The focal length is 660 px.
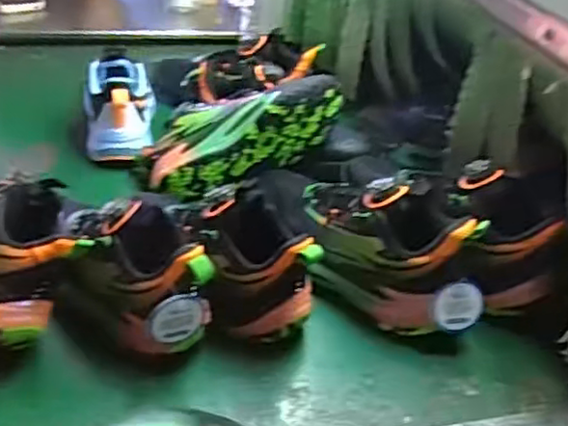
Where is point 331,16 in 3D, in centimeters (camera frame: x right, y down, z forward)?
(7.2, -30.0, 101.7)

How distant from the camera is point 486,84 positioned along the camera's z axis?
0.683 m

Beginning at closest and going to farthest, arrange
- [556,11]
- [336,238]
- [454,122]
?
[556,11] → [336,238] → [454,122]

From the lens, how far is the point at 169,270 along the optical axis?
1.755 ft

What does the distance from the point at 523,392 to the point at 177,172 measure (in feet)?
1.322

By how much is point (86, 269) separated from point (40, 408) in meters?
0.118

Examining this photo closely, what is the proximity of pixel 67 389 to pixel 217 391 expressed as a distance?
0.414ft

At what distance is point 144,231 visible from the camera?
0.584 meters

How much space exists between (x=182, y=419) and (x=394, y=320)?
36.7 cm

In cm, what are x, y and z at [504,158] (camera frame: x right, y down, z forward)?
(22.1, -5.5, 68.4)

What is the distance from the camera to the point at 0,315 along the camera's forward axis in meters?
0.513

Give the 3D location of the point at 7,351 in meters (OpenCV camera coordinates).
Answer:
(-0.237, 0.119, 0.552)

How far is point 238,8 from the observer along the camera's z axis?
1.278m

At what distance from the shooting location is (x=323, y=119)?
77.2 cm

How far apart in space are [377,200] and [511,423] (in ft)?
0.725

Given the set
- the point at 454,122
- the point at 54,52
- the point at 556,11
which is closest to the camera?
the point at 556,11

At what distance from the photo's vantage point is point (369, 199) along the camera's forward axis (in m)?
0.643

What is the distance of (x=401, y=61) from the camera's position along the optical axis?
35.72 inches

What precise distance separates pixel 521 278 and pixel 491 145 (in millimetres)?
138

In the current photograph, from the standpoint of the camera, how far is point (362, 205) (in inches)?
25.49

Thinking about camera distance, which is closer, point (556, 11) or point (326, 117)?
point (556, 11)

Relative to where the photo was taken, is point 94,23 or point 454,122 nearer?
point 454,122

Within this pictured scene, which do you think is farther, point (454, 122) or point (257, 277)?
point (454, 122)
